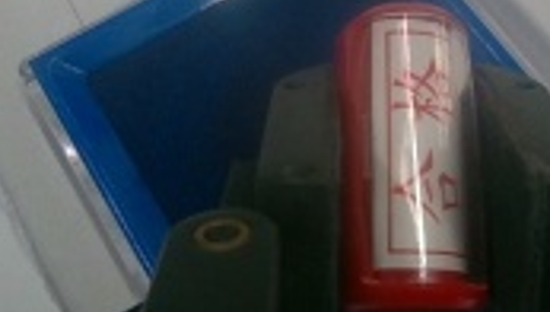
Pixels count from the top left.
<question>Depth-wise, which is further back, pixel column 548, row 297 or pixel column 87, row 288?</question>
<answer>pixel column 87, row 288</answer>
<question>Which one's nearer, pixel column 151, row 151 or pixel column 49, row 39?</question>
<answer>pixel column 151, row 151</answer>
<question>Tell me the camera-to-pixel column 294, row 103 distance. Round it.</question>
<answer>9cm</answer>
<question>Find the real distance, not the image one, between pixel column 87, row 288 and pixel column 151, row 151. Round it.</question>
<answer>3cm</answer>
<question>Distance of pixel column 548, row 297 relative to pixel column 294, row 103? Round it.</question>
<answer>4cm</answer>
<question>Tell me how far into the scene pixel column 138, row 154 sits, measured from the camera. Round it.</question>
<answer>14cm</answer>
